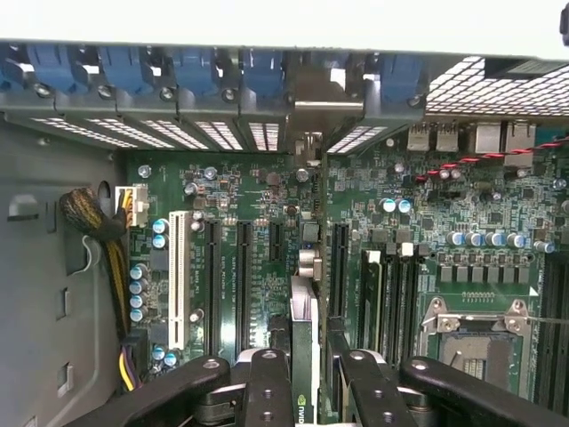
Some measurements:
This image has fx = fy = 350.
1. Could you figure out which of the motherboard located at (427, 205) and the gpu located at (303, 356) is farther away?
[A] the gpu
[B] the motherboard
[B] the motherboard
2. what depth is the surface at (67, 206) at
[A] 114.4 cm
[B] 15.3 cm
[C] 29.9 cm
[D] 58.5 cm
[B] 15.3 cm
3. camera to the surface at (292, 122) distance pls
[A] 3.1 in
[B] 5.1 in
[B] 5.1 in
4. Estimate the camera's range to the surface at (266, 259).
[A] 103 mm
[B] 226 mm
[B] 226 mm
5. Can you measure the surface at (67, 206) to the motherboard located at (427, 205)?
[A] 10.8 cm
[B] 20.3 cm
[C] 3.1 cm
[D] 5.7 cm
[B] 20.3 cm
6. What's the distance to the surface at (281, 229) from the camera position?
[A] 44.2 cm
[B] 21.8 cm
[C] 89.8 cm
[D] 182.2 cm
[B] 21.8 cm
